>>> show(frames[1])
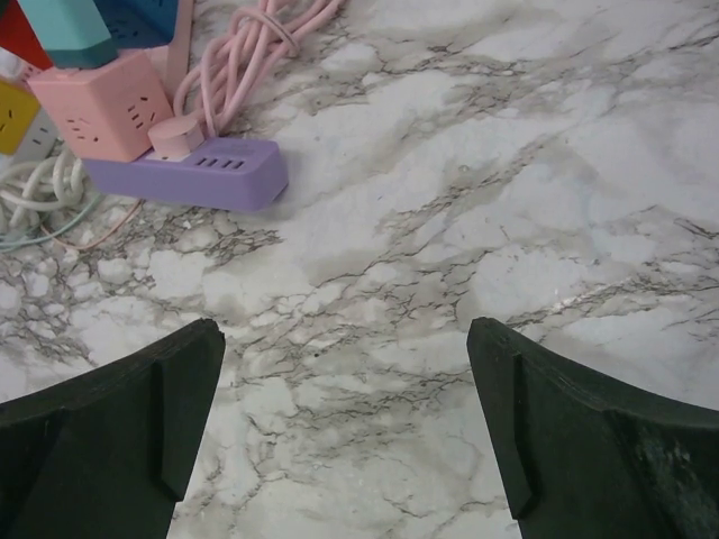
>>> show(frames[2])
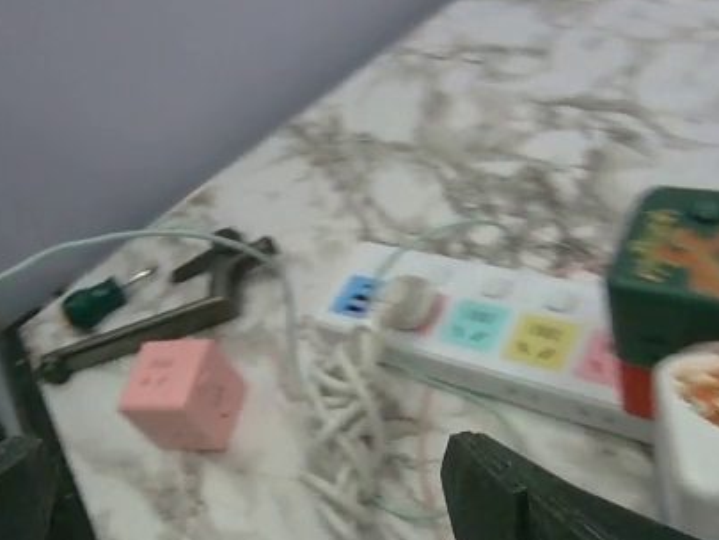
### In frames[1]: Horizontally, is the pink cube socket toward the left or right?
Left.

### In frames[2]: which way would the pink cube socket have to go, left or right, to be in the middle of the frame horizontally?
Right.

